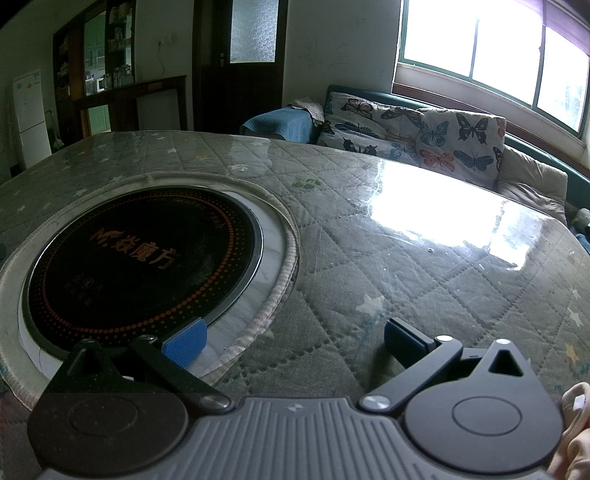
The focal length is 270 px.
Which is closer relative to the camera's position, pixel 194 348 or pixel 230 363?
pixel 194 348

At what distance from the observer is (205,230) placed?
237mm

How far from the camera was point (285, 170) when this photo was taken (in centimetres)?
34.6

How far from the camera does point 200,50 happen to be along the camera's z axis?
1.704 meters

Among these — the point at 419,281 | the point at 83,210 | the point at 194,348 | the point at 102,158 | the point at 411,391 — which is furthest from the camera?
the point at 102,158

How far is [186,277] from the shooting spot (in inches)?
7.41

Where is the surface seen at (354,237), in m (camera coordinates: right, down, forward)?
(0.052, -0.016, 0.234)

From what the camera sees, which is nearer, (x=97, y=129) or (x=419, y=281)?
(x=419, y=281)

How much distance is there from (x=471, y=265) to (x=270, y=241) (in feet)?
0.600

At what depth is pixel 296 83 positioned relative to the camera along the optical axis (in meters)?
1.658

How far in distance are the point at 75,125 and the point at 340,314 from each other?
2.607 meters

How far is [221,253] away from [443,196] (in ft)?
0.961

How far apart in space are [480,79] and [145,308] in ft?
8.986

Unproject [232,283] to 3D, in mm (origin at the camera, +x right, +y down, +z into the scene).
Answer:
(-43, 19, 187)

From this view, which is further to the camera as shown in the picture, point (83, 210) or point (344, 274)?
point (83, 210)

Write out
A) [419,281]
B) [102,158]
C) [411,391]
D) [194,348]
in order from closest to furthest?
1. [411,391]
2. [194,348]
3. [419,281]
4. [102,158]

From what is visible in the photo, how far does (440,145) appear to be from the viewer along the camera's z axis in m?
1.311

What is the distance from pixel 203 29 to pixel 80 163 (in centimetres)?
211.9

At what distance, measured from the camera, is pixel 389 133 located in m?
1.395

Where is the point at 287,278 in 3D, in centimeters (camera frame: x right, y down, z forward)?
(-0.5, 1.5, 18.9)

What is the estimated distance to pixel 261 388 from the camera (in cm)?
12.6

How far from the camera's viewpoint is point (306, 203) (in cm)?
27.8

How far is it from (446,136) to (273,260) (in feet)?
5.104
